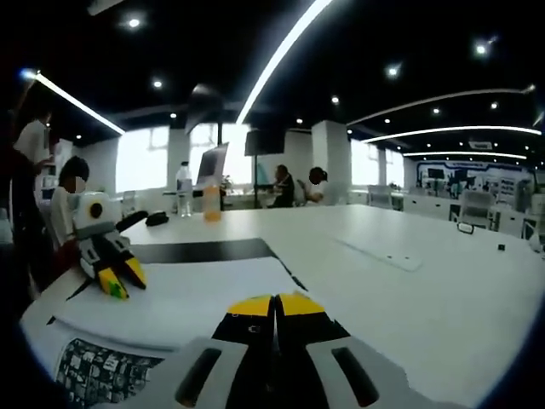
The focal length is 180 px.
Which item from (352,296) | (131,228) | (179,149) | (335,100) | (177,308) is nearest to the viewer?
(177,308)

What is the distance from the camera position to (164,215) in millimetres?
585

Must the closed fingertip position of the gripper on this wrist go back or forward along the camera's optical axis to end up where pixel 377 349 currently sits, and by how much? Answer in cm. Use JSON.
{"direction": "back", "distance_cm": 3.6}

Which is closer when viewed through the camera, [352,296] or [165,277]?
[352,296]

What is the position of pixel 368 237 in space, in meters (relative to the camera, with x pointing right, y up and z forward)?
(0.227, -0.066, 0.396)

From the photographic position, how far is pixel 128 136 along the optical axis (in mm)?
3219

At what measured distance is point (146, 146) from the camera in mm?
3451

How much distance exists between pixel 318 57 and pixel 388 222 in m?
2.849

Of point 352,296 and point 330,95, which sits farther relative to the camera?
point 330,95

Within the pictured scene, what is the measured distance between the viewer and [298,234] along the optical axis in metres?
0.441

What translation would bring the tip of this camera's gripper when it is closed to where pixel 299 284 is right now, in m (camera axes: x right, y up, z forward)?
(0.019, -0.038, 0.085)

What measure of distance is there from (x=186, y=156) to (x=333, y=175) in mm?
3577

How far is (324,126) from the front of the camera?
13.552 feet

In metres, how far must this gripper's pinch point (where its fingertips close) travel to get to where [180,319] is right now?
0.111

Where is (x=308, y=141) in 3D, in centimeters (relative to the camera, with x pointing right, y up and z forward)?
(91.7, 187.3, 465.9)

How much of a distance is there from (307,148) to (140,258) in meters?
4.868

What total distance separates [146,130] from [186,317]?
501.2 cm

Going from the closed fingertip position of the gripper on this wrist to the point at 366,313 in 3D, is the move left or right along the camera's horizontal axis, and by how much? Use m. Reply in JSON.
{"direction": "right", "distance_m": 0.080}

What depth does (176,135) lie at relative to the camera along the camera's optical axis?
145.81 inches

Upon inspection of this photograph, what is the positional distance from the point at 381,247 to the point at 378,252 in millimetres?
33

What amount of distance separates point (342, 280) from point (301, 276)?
0.056 m

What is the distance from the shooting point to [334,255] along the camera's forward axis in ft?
0.995

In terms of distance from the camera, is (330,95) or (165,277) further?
(330,95)

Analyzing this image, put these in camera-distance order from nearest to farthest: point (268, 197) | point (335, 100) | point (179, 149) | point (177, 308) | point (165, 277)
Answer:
point (177, 308) → point (165, 277) → point (268, 197) → point (335, 100) → point (179, 149)

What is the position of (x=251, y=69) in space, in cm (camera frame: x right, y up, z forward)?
(-38.9, 231.9, 229.9)

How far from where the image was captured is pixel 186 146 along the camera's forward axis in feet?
12.489

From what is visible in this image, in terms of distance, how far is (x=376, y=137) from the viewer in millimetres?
4722
